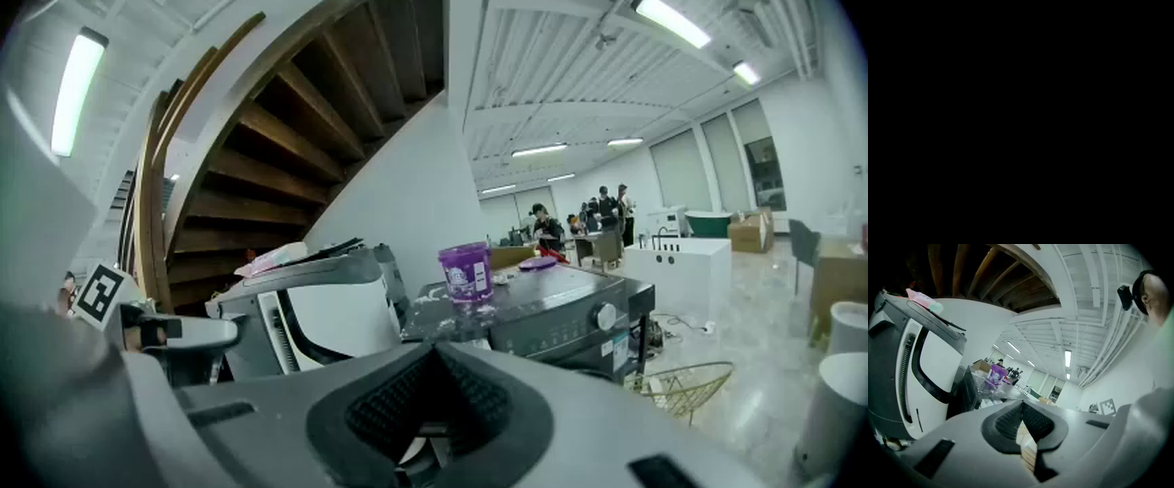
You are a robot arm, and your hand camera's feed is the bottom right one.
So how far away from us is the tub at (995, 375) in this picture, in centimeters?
57.2 cm
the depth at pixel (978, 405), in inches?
13.5 in
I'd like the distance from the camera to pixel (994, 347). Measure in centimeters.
557.9 cm
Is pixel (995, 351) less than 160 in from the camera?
no
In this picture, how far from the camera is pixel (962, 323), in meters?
1.012 m
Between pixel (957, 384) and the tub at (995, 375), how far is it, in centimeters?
56.6 cm
